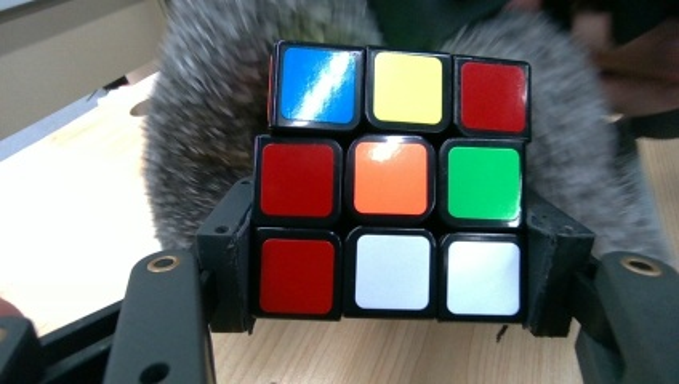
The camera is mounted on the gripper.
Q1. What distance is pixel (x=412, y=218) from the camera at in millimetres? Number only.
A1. 79

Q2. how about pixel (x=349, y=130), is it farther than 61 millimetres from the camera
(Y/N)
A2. Y

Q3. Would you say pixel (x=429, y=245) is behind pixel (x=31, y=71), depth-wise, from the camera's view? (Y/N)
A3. N

